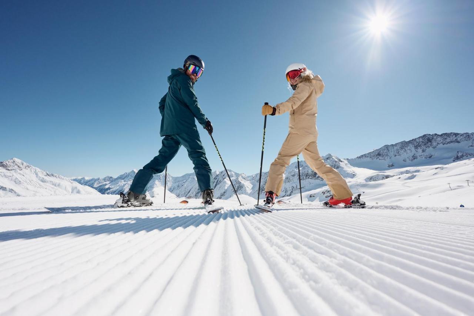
(1) How wide is the skier in teal ski suit @ <179, 132> from the gripper's point of view? In centimetres, please.
Solution: 55 cm.
(2) the depth at the ski pole @ <261, 159>? In centimetres, please.
Solution: 286 cm.
(3) Actual length of the skier in beige ski suit @ <303, 136>, please. In centimetres, please.
Solution: 157 cm.
(4) Can you estimate how long the ski pole @ <261, 159> is? In centimetres, please.
Solution: 127 cm.
(5) What's the z-distance of the red ski boot @ <346, 202> from the camera? In centimetres, please.
Solution: 256 cm.
(6) what length is the skier in teal ski suit @ <179, 132>
In centimetres, please.
Solution: 166 cm.
(7) Determine the physical width of the ski pole @ <261, 159>. In centimetres, please.
Solution: 2 cm.
